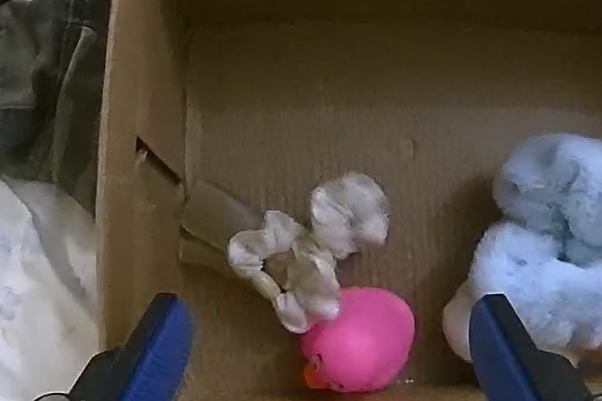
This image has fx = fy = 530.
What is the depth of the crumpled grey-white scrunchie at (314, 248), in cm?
20.9
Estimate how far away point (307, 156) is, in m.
0.244
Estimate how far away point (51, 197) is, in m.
0.239
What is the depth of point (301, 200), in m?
0.239
